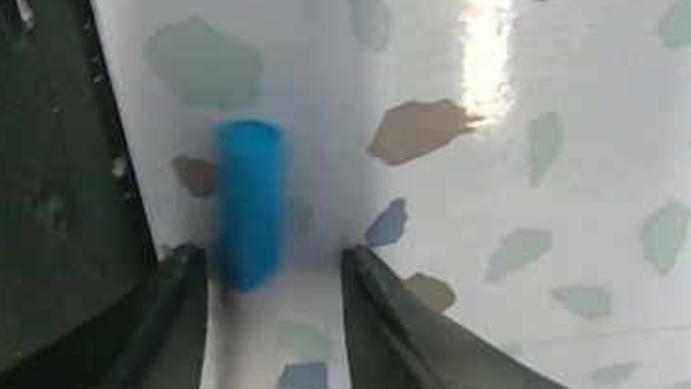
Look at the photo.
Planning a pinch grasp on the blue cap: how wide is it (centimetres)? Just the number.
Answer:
1.3
